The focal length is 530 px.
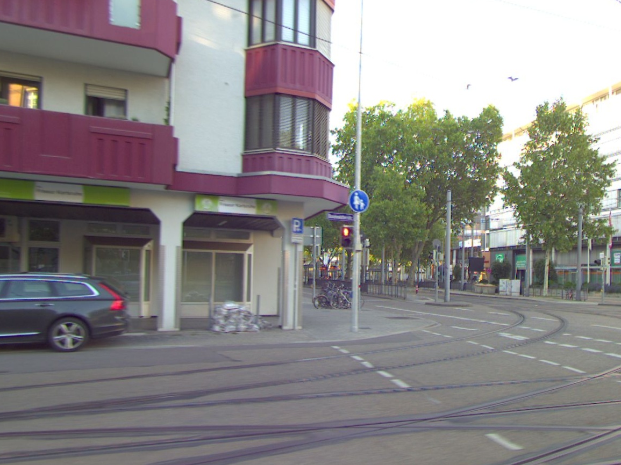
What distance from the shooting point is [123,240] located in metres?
16.8

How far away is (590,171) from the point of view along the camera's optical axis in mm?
40626

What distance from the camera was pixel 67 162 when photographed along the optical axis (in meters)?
11.8

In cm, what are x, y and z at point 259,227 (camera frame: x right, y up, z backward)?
(-172, 13, -1853)

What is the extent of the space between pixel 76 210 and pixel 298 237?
7.03 meters

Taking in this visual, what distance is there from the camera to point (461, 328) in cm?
1420

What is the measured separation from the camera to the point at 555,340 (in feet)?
39.2

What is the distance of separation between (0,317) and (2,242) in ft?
34.9

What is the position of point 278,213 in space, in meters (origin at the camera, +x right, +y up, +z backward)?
(-0.85, 0.49, -14.64)

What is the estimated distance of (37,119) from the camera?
11.5 meters

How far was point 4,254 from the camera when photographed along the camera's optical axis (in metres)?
16.0

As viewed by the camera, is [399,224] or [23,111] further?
[399,224]

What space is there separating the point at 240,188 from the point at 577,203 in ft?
109

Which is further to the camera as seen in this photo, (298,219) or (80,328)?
(298,219)

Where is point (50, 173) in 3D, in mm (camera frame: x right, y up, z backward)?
(-5850, 1267, -12616)

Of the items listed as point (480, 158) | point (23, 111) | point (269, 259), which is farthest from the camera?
point (480, 158)

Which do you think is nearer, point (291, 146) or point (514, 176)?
point (291, 146)

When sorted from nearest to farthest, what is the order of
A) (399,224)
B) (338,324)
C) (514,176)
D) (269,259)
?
(338,324) < (269,259) < (399,224) < (514,176)

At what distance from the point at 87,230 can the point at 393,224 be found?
89.9 ft

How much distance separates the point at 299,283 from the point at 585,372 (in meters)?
8.04

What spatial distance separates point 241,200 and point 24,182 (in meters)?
4.88

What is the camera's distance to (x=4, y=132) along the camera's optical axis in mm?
11436

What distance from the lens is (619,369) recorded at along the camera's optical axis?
858 cm
